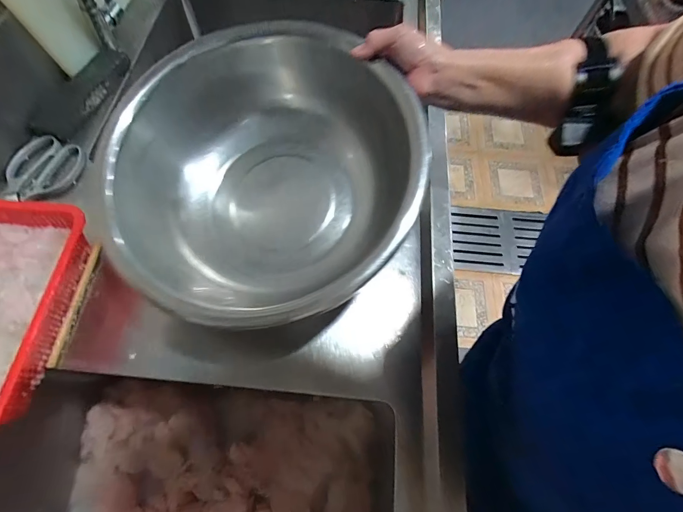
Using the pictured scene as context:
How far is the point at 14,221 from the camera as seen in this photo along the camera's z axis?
432 millimetres

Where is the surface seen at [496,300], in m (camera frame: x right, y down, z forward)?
(0.592, 0.169, 1.289)

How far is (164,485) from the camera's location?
0.526m

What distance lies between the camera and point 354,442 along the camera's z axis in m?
0.579

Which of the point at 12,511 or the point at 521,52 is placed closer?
the point at 521,52

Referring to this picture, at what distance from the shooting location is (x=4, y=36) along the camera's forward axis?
1.647 ft

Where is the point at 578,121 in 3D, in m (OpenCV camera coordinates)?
(0.235, -0.134, 0.335)

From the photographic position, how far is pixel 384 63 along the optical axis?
1.241ft

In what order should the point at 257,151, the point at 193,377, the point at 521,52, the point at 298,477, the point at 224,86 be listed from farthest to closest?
1. the point at 298,477
2. the point at 257,151
3. the point at 224,86
4. the point at 193,377
5. the point at 521,52

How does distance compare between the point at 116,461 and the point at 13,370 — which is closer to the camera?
the point at 13,370

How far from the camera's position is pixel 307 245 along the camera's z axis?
1.542 ft

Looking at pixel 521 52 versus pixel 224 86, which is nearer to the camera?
pixel 521 52

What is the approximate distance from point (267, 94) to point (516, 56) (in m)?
0.302

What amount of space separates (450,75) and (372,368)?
351 millimetres

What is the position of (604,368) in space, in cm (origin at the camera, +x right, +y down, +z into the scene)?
(13.0, 5.6, 16.8)

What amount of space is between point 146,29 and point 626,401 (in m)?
0.906

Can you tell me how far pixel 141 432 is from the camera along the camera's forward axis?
0.560 m

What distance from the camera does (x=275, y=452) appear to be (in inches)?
22.13

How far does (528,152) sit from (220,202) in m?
1.593

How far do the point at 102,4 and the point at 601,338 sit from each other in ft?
2.692

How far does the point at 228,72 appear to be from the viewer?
0.443 metres

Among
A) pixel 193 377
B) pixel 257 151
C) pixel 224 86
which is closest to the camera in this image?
pixel 193 377

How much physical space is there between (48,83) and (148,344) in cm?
50.4
